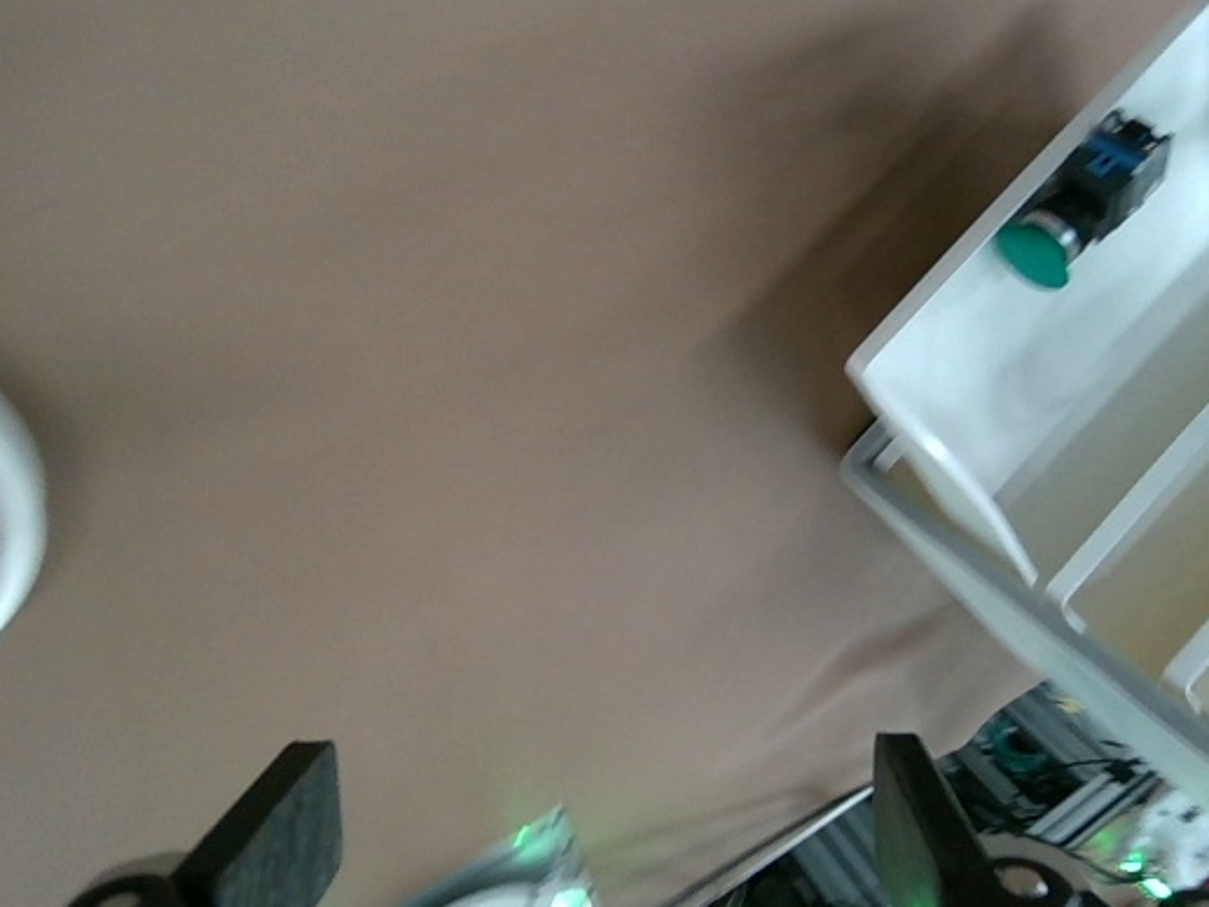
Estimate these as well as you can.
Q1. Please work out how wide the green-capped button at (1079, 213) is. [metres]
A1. Approximately 0.035 metres.

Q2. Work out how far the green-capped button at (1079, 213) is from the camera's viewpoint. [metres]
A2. Approximately 0.383 metres.

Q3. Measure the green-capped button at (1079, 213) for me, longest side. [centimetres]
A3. Approximately 8.0 centimetres.

